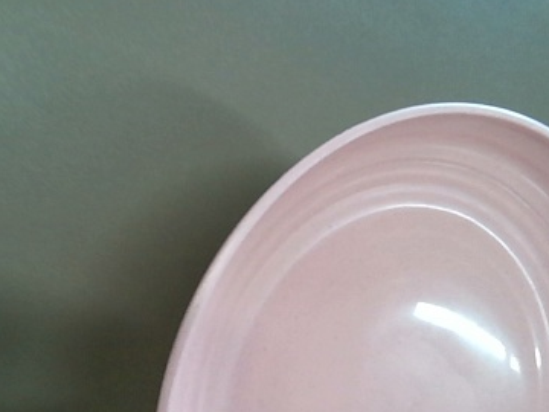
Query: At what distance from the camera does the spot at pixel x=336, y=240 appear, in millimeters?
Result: Looks like 174 millimeters.
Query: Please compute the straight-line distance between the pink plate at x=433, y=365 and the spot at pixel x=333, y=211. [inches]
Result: Just about 2.6 inches.
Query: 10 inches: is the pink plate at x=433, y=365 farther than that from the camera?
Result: no
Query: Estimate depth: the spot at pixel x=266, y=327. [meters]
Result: I'd estimate 0.165 meters.
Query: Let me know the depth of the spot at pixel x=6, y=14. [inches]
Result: That's 7.4 inches.
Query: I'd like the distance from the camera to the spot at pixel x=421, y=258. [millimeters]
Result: It's roughly 190 millimeters from the lens.
